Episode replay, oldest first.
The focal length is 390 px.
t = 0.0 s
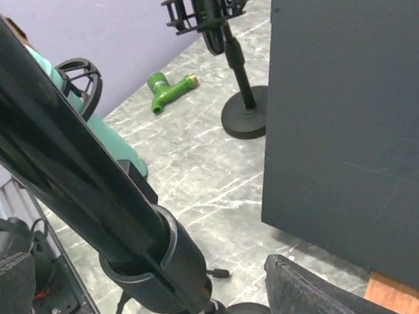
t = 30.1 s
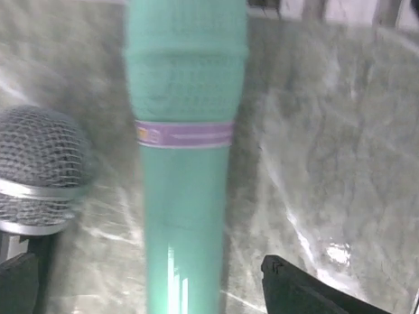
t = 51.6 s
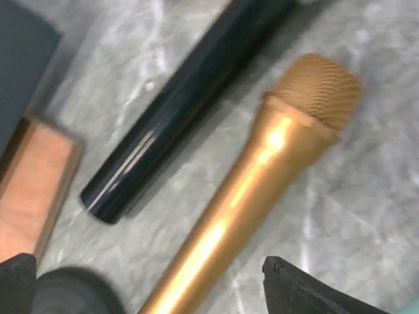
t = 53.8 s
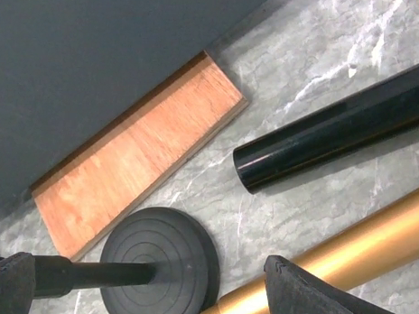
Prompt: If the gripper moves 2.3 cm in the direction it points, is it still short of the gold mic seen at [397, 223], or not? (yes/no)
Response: yes

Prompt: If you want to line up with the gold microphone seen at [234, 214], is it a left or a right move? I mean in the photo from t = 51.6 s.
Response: right

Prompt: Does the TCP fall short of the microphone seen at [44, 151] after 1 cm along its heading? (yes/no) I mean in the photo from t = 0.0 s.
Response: yes

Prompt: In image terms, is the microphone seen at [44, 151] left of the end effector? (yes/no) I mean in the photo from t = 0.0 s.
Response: yes

